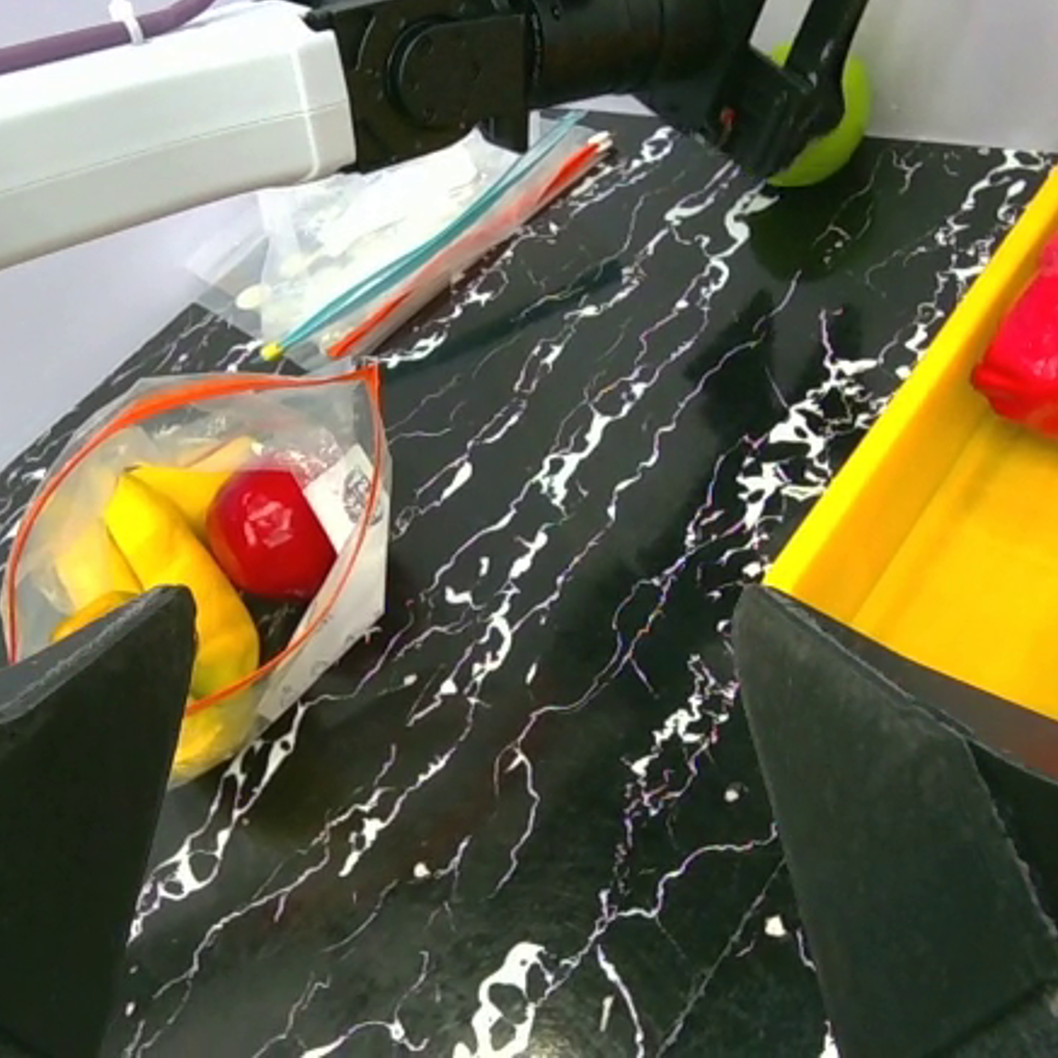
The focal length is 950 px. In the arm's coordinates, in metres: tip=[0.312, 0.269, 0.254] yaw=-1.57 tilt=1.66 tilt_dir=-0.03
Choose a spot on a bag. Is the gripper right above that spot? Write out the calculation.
Bag: at (233, 487)
Spot straight below the gripper: (717, 1040)
Error right in the image ~ -0.181 m
Error up in the image ~ 0.243 m
Image right, in the arm's axes = (cos(yaw), sin(yaw)) = (cos(-1.57), sin(-1.57)) = (0.001, -1.000)
Image up, in the arm's axes = (-sin(yaw), cos(yaw)) = (1.000, 0.001)
Move = error right * image right + error up * image up = -0.181 * (0.001, -1.000) + 0.243 * (1.000, 0.001) = (0.243, 0.181) m
New position = tip + move = (0.312, 0.269) + (0.243, 0.181) = (0.555, 0.450) m
Length of the move = sqrt(0.243**2 + 0.181**2) = 0.303 m
Lined up (within 0.02 m)? 0.303 >= 0.02, so no
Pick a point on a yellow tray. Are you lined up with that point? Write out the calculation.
Yellow tray: at (972, 543)
Spot straight below the gripper: (717, 1040)
Error right in the image ~ 0.137 m
Error up in the image ~ 0.166 m
Image right, in the arm's axes = (cos(yaw), sin(yaw)) = (cos(-1.57), sin(-1.57)) = (0.001, -1.000)
Image up, in the arm's axes = (-sin(yaw), cos(yaw)) = (1.000, 0.001)
Move = error right * image right + error up * image up = 0.137 * (0.001, -1.000) + 0.166 * (1.000, 0.001) = (0.166, -0.137) m
New position = tip + move = (0.312, 0.269) + (0.166, -0.137) = (0.478, 0.132) m
Length of the move = sqrt(0.166**2 + (-0.137)**2) = 0.215 m
Lined up (within 0.02 m)? 0.215 >= 0.02, so no
